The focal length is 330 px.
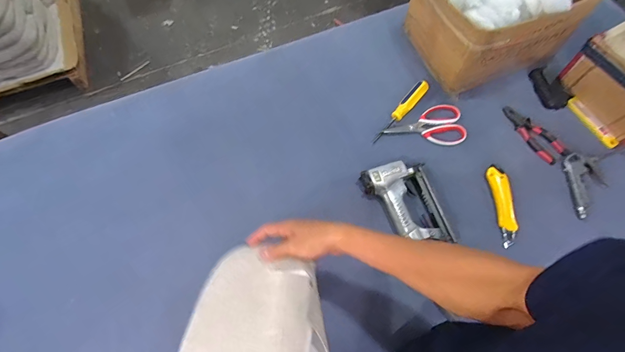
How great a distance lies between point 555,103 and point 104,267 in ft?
3.635

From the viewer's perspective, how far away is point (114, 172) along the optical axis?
844mm

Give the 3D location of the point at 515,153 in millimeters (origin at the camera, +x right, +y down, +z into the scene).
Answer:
(438, -49, 718)

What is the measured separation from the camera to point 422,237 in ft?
2.104

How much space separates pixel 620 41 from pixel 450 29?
1.110 feet

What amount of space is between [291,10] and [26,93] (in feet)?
4.987

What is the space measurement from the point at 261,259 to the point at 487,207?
18.52 inches

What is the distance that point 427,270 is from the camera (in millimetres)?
419

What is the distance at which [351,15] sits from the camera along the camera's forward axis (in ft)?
6.945

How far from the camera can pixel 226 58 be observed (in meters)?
1.858

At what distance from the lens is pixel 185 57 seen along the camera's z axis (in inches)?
74.46

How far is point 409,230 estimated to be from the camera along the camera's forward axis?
649 mm

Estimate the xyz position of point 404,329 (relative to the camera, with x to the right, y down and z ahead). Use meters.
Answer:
(0.166, 0.277, 0.601)

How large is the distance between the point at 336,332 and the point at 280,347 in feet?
0.785

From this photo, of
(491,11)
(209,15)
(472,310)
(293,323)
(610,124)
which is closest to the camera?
(472,310)

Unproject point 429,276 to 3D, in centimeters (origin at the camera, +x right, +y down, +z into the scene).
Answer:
(14.7, 12.6, 41.8)

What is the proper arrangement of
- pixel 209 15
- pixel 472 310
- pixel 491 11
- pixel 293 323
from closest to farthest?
pixel 472 310
pixel 293 323
pixel 491 11
pixel 209 15

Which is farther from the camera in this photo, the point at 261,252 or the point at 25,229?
the point at 25,229

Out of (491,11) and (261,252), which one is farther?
(491,11)

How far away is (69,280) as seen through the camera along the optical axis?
29.16 inches

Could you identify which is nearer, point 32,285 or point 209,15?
point 32,285

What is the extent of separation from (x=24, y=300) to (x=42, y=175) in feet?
0.900

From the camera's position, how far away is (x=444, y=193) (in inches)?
27.93
